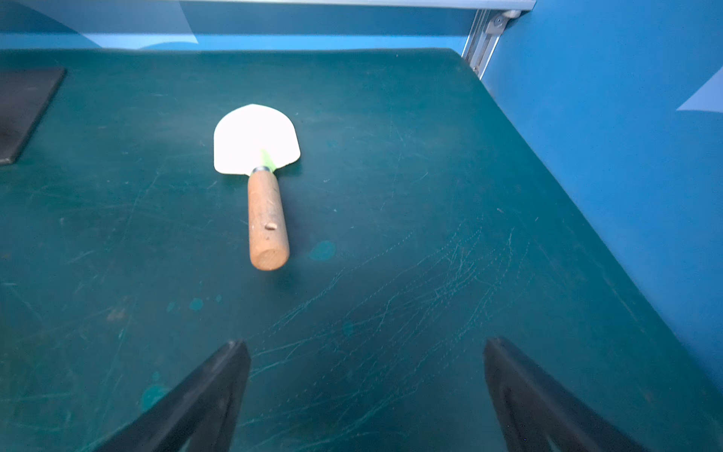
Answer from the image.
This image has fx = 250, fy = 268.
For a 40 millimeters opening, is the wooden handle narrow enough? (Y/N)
Y
